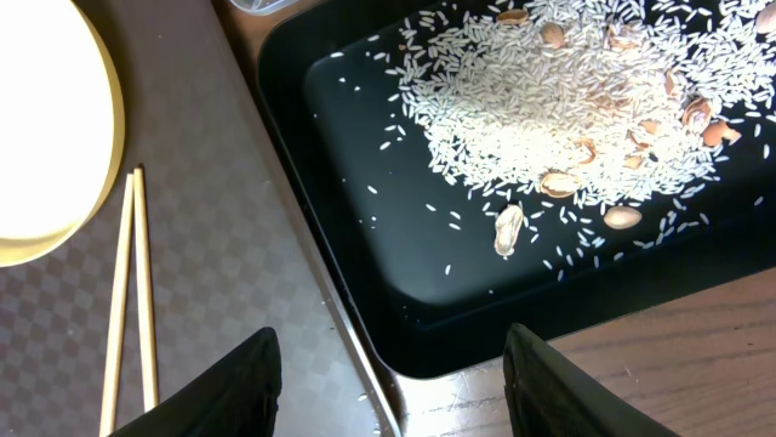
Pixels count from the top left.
distance from fingertips to the black tray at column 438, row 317:
0.142 m
